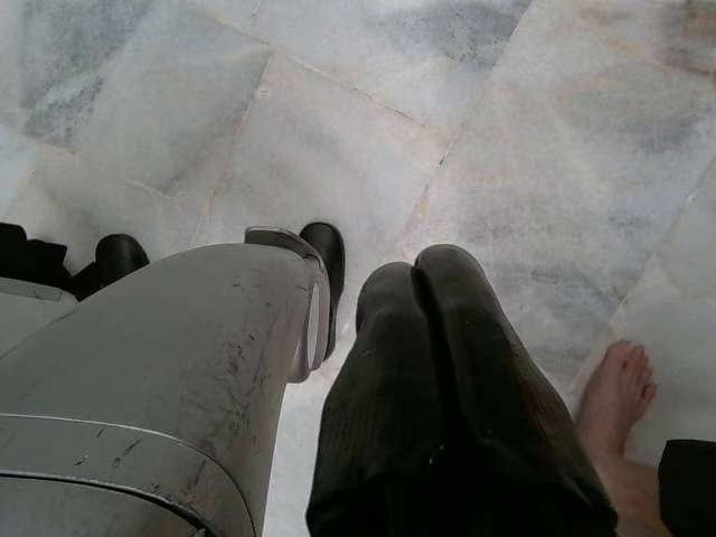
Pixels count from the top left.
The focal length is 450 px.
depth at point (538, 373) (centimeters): 6.7
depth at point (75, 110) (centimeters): 62.1
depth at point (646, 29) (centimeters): 60.2
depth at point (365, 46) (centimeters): 60.1
